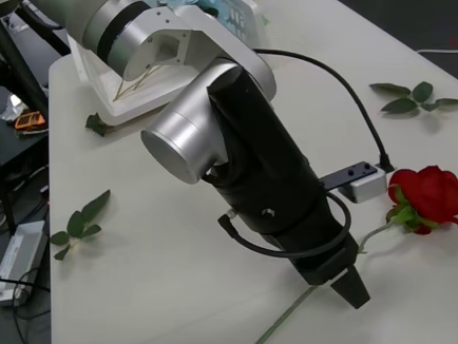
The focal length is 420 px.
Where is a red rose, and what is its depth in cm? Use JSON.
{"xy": [435, 195], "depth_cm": 48.1}
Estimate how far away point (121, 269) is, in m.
0.589
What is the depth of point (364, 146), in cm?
64.1
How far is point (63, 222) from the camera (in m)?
0.686
